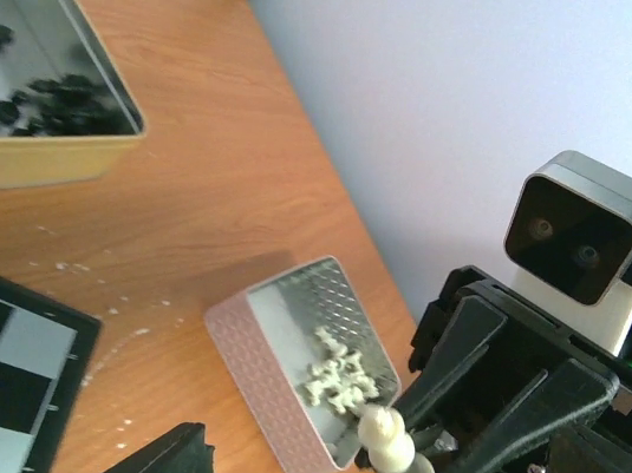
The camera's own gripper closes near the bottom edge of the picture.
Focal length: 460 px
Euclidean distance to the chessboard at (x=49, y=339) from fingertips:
24.9 cm
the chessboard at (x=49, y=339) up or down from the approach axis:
down
